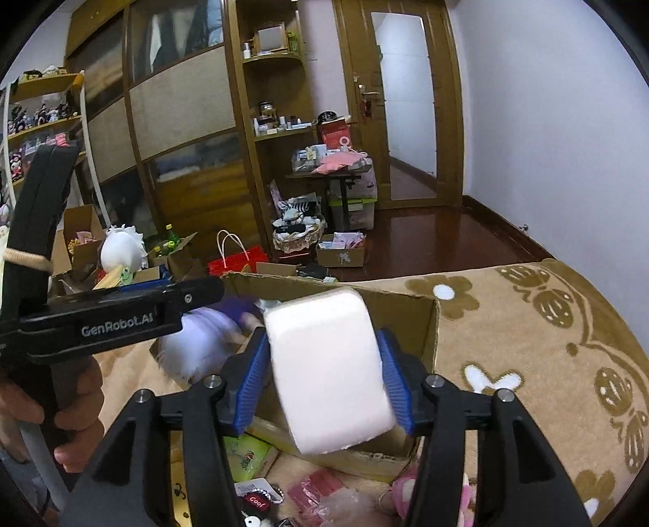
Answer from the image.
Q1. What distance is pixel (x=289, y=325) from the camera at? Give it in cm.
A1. 10.4 cm

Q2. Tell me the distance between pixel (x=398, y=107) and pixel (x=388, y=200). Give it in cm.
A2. 73.4 cm

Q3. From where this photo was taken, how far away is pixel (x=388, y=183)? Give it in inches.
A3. 69.7 in

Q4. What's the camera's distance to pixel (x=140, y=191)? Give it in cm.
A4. 125.6 cm

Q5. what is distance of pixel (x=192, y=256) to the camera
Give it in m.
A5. 1.151 m

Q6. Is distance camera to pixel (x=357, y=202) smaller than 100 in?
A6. Yes

